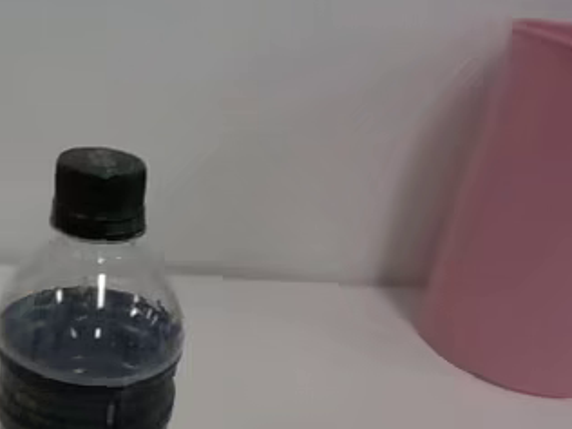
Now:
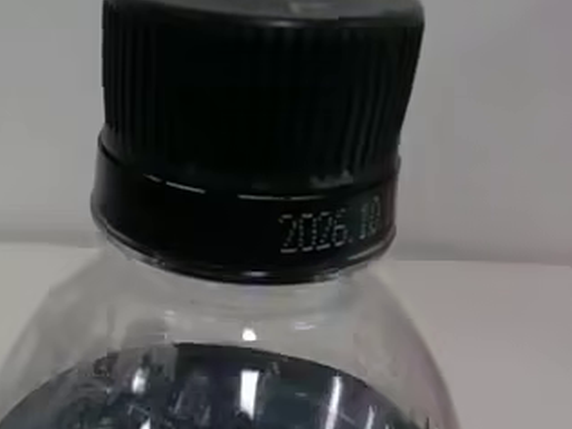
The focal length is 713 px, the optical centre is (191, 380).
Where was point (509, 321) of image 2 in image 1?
[279, 320]
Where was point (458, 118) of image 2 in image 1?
[242, 187]
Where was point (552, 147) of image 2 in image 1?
[304, 207]
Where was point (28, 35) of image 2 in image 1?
out of view
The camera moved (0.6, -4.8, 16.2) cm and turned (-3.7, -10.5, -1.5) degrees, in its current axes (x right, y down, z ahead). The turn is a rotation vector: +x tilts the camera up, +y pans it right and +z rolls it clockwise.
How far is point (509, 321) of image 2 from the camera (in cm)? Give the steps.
Match in image 1: (279, 320)
Lens distortion: small
Without the rotation = (279, 320) rotated by (3.7, 10.5, 1.5) degrees = (420, 274)
Shift in x = 420 − 509 = -89 px
Pixels from centre = 420 − 191 = 229 px
Depth = (focal length × move right − pixels from centre × move ahead) / shift = (713 × 0.6 − 229 × 16.2) / (-89) = (427.8 − 3709.8) / (-89) = -3282 / (-89) = 36.9 cm
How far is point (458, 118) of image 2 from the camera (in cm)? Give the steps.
Match in image 1: (242, 187)
Lens distortion: small
Without the rotation = (242, 187) rotated by (3.7, 10.5, 1.5) degrees = (385, 133)
Shift in x = 385 − 458 = -73 px
Pixels from centre = 385 − 191 = 194 px
Depth = (focal length × move right − pixels from centre × move ahead) / shift = (713 × 0.6 − 194 × 16.2) / (-73) = (427.8 − 3142.8) / (-73) = -2715 / (-73) = 37.2 cm
